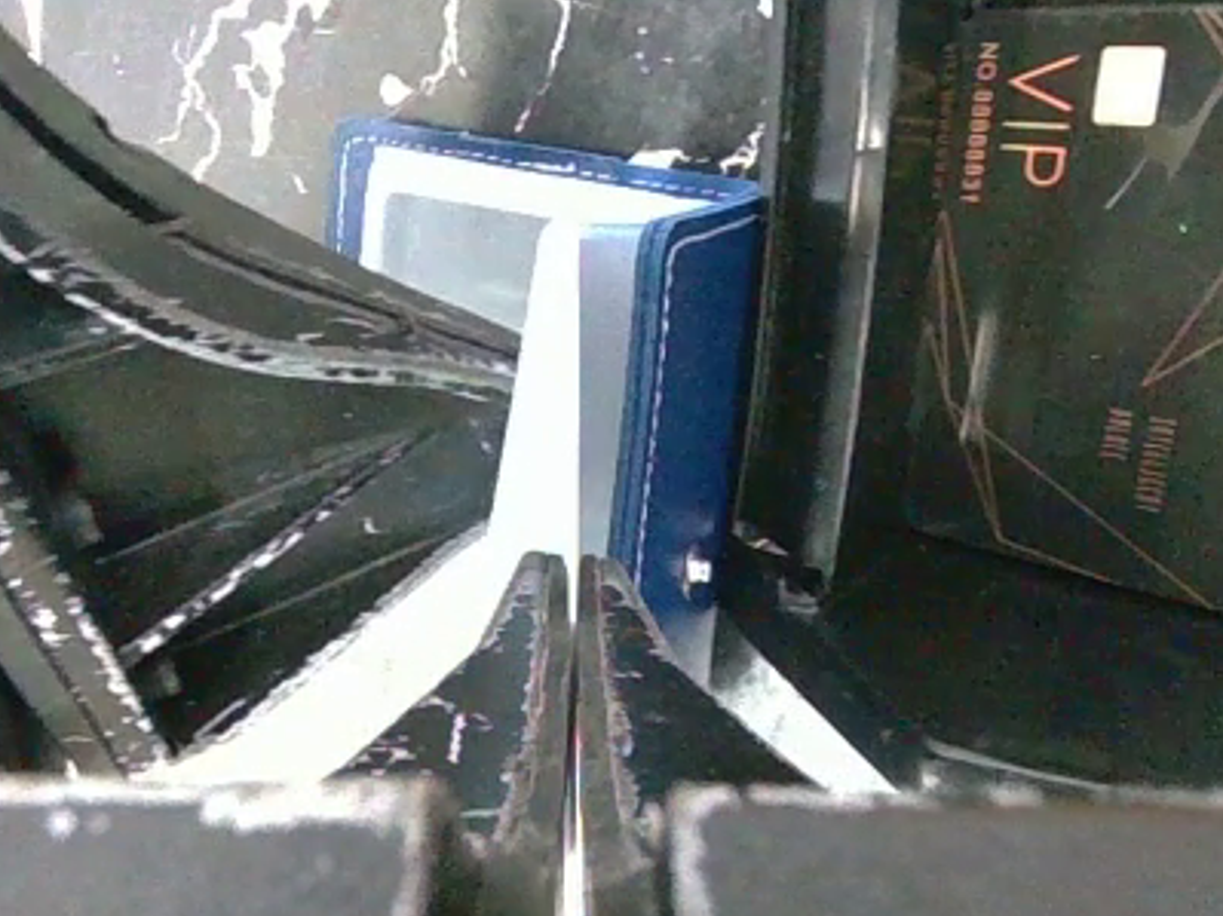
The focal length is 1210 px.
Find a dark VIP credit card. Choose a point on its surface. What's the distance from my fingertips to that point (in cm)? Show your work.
Where the fingertips would meet: pixel (577, 595), depth ≈ 14.9 cm
Dark VIP credit card: pixel (1141, 173), depth ≈ 17.6 cm
Forward = object depth - fingertip depth = 17.6 - 14.9 = 2.7 cm
Right of the fingertips ≈ 8.3 cm
Down from the fingertips ≈ -5.9 cm
Total distance = sqrt(forward^2 + right^2 + down^2) = sqrt(2.7^2 + 8.3^2 + (-5.9)^2) = 10.5 cm
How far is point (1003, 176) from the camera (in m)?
0.189
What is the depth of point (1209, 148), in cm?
17.0
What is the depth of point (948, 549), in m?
0.200
